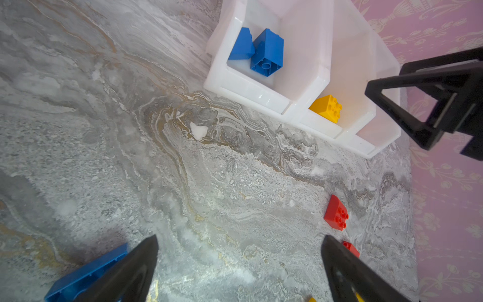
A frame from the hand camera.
Which is positioned farther from the gripper's fingertips, the blue brick at [244, 49] or the yellow lego at [326, 106]?
the yellow lego

The blue lego at [267, 59] vs. the red lego at [336, 216]: which is farther from the gripper fingertips?
the red lego

